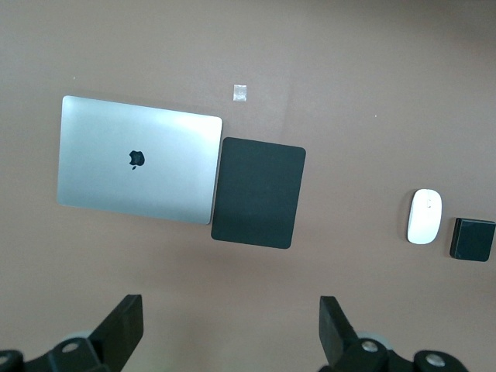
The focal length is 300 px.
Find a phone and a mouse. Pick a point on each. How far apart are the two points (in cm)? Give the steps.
Phone: at (473, 239), depth: about 60.3 cm
Mouse: at (425, 216), depth: about 58.4 cm
Difference across the image: about 11.9 cm
Depth difference = 60.3 - 58.4 = 1.9 cm
Total distance = sqrt(difference across the image^2 + depth difference^2) = sqrt(11.9^2 + 1.9^2) = 12.1 cm
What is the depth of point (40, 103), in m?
0.57
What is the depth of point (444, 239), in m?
0.61
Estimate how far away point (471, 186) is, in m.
0.60
